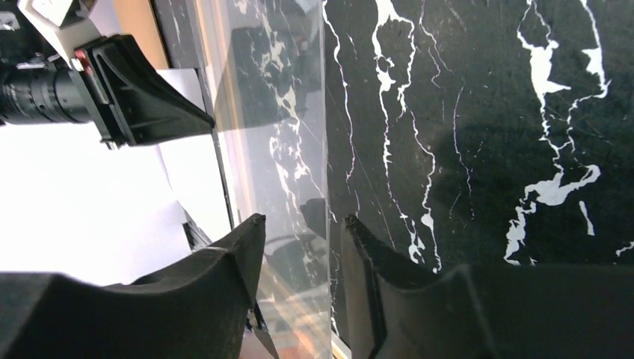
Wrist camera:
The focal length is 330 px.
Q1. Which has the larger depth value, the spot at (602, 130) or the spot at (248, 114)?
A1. The spot at (248, 114), by depth.

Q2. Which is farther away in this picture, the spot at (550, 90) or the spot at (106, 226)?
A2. The spot at (106, 226) is the more distant one.

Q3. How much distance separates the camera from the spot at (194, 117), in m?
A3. About 0.338 m.

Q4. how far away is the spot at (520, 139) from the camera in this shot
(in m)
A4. Around 0.109 m.

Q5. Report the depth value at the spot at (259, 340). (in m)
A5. 0.547 m.

